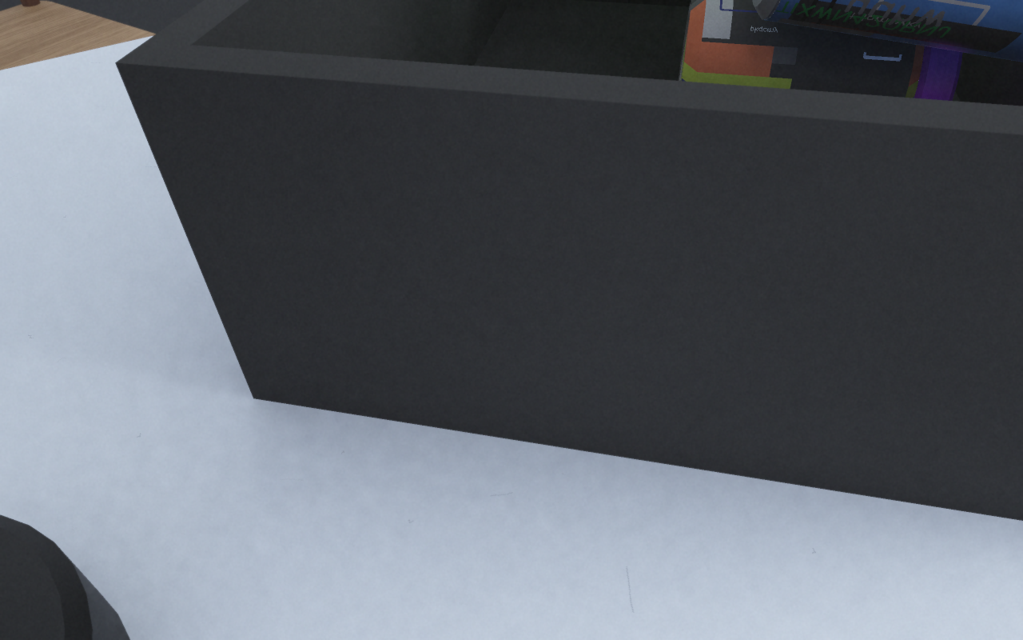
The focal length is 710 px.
<question>How far into the scene is pixel (x=712, y=414), counting from the camera? Give it in inches. Round it. Answer in JSON.</question>
<answer>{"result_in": 8}</answer>
<question>Tell me by how much pixel (x=94, y=18) is farther from the camera than pixel (x=758, y=80). Give it in inches. Round it. Answer in JSON.</question>
<answer>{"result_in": 34}</answer>
<question>Please estimate how far pixel (x=243, y=167) lies from pixel (x=712, y=414). Give it in inches. Round it. Answer in JSON.</question>
<answer>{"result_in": 6}</answer>
<question>What depth would a depth sensor at the camera report for pixel (x=804, y=574)? Give it in inches. Round it. Answer in JSON.</question>
<answer>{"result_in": 8}</answer>
<question>distance pixel (x=758, y=80) and pixel (x=488, y=559)
Give it in inches. Round it. Answer in JSON.</question>
<answer>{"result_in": 9}</answer>
<question>From pixel (x=241, y=386), how far is pixel (x=804, y=574)? Give it in inches. Round it. Answer in JSON.</question>
<answer>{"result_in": 8}</answer>
